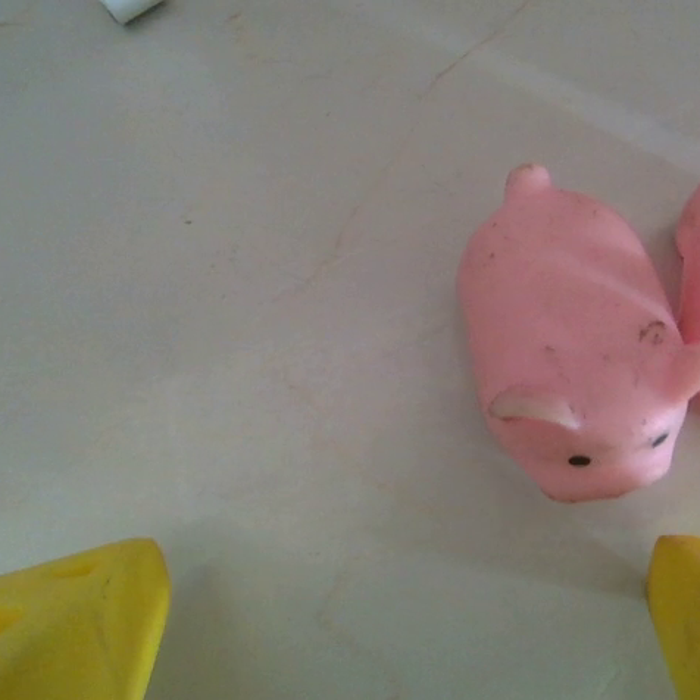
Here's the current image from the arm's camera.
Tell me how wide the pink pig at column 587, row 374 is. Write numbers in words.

four centimetres

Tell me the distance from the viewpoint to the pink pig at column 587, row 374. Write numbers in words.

eight centimetres

